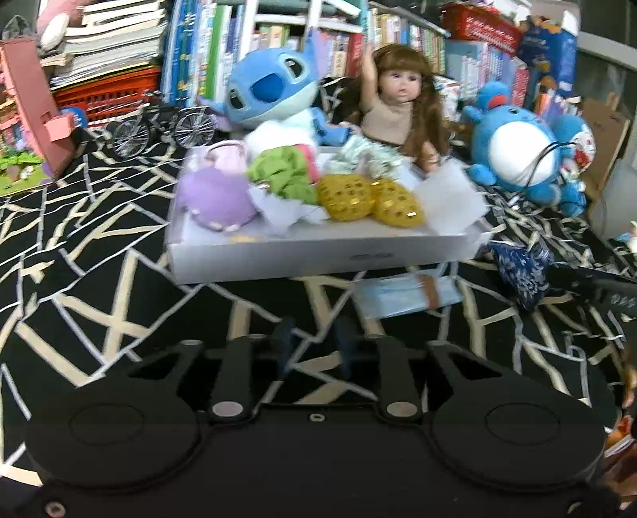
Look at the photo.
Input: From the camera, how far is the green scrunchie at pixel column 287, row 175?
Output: Around 0.284 m.
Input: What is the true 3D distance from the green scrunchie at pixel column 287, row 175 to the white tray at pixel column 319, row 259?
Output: 0.107 m or so.
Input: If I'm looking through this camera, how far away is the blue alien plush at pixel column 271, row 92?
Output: 0.371 m.
